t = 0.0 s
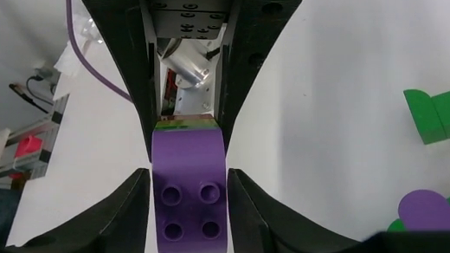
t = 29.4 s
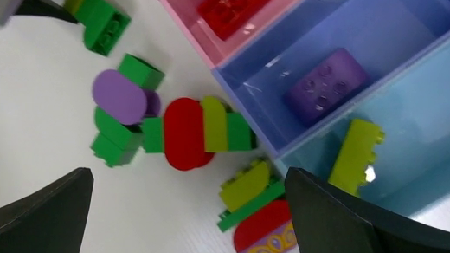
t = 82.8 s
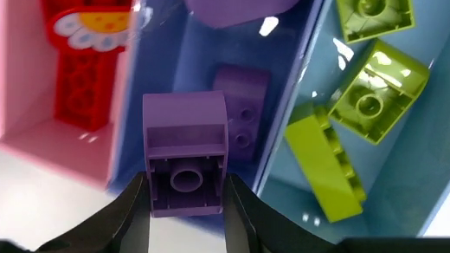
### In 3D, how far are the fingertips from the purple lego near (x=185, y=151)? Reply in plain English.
About 0.025m from the purple lego near (x=185, y=151).

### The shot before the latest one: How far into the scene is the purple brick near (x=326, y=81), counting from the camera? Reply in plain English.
Around 0.261m.

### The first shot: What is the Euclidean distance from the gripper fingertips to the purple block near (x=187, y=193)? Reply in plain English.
0.007m.

